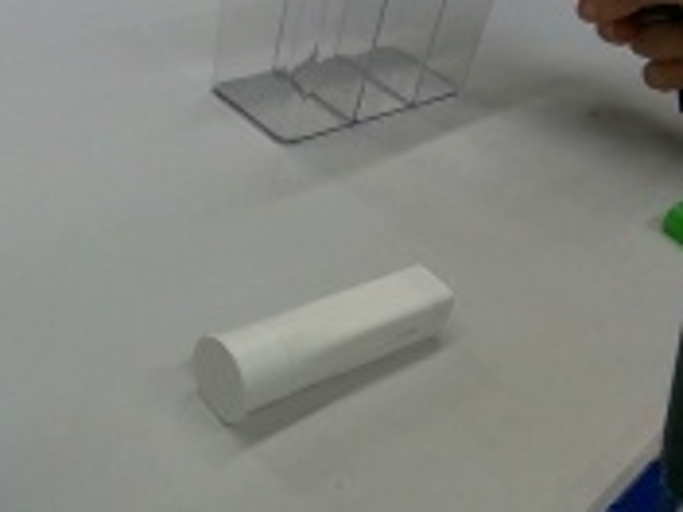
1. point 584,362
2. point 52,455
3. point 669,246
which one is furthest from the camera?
point 669,246

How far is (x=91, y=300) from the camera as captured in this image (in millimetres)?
273

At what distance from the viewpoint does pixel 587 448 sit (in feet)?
0.89

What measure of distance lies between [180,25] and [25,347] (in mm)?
253

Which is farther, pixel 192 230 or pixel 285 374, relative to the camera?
pixel 192 230

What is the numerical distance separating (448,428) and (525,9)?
39.0 cm

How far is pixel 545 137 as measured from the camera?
0.43 metres

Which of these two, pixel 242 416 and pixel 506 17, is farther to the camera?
pixel 506 17

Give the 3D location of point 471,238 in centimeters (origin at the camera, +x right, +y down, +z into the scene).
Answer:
(5.2, -0.7, 34.9)

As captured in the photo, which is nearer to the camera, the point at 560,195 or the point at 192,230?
the point at 192,230

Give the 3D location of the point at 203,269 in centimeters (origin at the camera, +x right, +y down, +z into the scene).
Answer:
(-5.0, 0.5, 29.7)

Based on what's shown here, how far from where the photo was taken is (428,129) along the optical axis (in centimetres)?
41.6

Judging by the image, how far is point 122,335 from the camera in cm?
26.3

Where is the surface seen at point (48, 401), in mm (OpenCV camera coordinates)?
(-85, 42, 236)

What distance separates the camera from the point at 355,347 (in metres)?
0.26

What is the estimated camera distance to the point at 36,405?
23.4 cm

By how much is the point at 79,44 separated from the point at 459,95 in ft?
0.65

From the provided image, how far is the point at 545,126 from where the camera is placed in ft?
1.46

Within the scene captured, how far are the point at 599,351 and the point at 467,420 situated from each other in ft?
0.23

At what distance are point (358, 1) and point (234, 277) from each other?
0.14 m

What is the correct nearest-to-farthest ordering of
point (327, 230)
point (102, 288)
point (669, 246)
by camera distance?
point (102, 288) < point (327, 230) < point (669, 246)

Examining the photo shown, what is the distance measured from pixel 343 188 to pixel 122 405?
152mm

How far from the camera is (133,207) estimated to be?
12.45 inches
